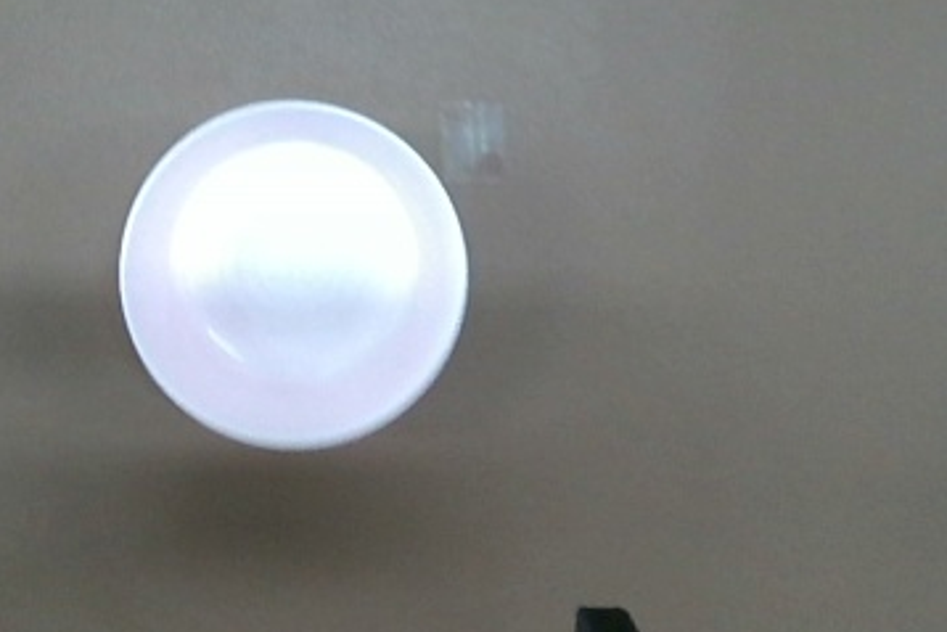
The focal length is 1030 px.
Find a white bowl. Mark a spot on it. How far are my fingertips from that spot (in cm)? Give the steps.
Where the fingertips would meet: pixel (277, 626), depth ≈ 16.4 cm
White bowl: pixel (294, 260), depth ≈ 39.2 cm
Forward = object depth − fingertip depth = 39.2 − 16.4 = 22.8 cm
Right of the fingertips ≈ -0.7 cm
Down from the fingertips ≈ -5.4 cm
Distance = √(forward² + right² + down²) = √(22.8² + (-0.7)² + (-5.4)²) = 23.4 cm
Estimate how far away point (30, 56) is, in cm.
38.3
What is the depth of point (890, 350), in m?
0.41
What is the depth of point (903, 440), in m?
0.42
